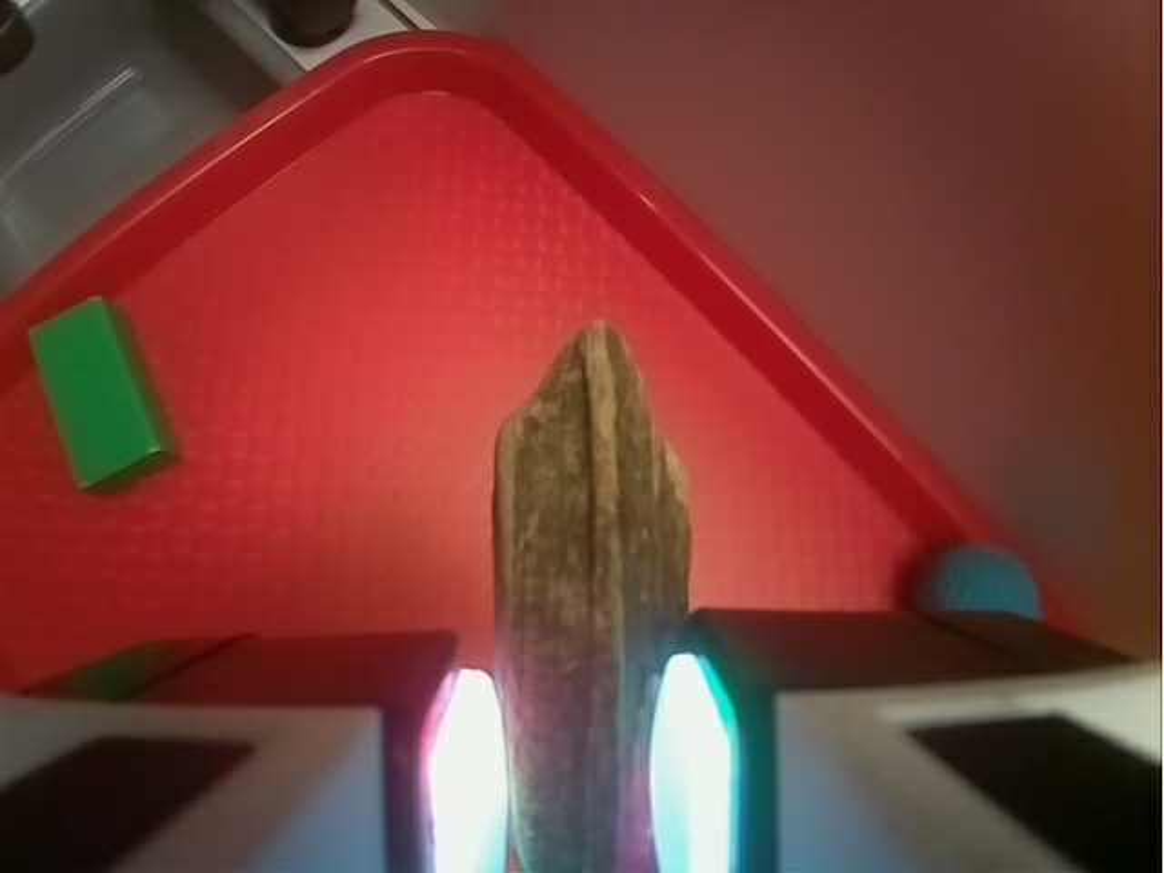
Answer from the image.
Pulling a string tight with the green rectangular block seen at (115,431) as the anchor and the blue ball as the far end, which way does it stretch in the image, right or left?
right
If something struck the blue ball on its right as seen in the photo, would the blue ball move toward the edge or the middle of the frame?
the middle
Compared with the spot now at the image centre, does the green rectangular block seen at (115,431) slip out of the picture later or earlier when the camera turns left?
later
